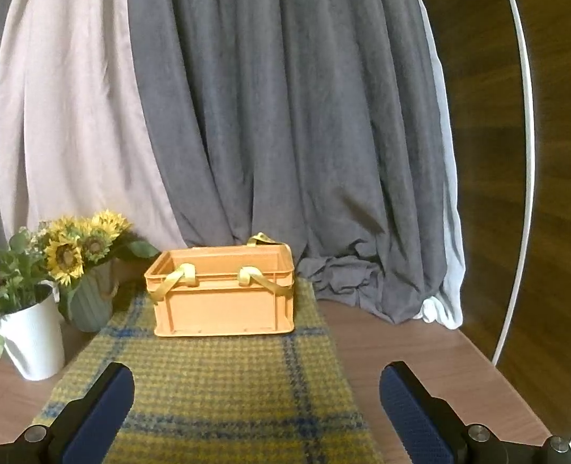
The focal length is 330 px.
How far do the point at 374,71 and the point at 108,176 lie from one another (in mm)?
663

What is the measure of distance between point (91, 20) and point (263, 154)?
0.591 metres

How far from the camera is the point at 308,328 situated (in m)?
0.674

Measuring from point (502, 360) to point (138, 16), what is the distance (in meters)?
1.117

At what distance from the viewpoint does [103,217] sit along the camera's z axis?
26.21 inches

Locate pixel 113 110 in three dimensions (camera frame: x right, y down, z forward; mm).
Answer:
(-411, -311, 685)

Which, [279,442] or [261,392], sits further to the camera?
[261,392]

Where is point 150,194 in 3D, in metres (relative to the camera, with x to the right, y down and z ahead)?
(-0.348, -0.105, 0.795)

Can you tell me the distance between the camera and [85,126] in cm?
68.6

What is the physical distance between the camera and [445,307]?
684 millimetres

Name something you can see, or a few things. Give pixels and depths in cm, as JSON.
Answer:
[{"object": "yellow plaid blanket", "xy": [220, 437], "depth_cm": 37.3}, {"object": "bench", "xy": [426, 363], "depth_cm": 54.4}, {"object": "orange crate", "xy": [225, 294], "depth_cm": 61.8}]

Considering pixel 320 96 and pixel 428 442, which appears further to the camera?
pixel 320 96

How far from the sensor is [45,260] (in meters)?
0.515

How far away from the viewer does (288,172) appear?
74.9 cm

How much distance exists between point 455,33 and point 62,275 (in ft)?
3.223

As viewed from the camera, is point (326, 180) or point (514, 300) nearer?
point (514, 300)

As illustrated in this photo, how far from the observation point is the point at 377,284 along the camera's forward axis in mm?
788

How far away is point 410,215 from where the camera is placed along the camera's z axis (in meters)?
0.634
